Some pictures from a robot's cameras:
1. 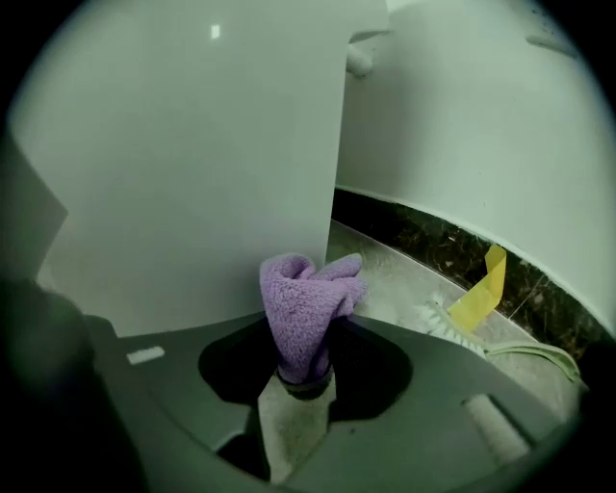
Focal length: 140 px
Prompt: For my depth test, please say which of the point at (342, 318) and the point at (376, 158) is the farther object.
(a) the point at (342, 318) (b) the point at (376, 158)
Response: (b)

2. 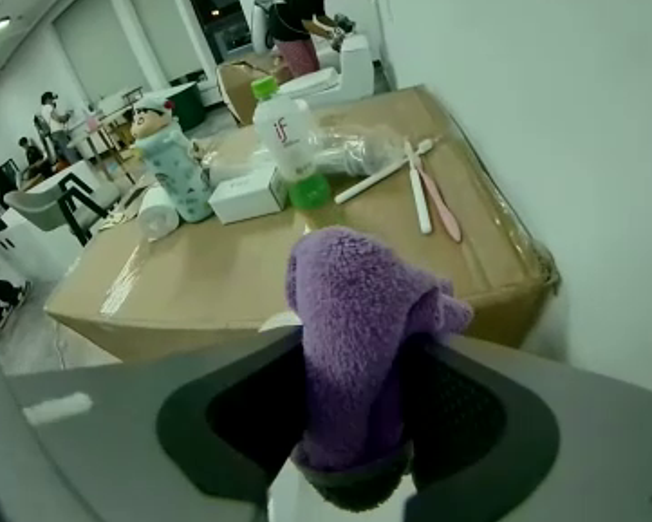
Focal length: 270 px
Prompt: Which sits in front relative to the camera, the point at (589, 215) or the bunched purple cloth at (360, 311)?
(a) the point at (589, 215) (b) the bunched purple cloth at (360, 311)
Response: (b)

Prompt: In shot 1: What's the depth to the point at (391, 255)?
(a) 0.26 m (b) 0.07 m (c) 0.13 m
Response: (a)

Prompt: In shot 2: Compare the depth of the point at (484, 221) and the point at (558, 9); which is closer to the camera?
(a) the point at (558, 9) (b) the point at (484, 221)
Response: (a)

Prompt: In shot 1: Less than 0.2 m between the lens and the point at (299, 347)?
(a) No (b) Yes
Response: (b)

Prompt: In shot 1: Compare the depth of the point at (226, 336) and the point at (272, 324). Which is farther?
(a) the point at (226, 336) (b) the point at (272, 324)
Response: (b)

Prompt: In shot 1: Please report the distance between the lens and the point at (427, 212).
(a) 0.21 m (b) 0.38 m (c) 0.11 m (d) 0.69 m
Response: (a)

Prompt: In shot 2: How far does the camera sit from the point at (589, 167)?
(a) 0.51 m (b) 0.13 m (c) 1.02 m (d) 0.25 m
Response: (b)

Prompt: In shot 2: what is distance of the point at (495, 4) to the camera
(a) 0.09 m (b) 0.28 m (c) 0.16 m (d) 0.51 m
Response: (c)

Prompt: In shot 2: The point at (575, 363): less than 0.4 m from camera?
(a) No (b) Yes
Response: (b)

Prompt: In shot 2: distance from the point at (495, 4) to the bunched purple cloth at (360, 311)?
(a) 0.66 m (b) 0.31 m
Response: (b)

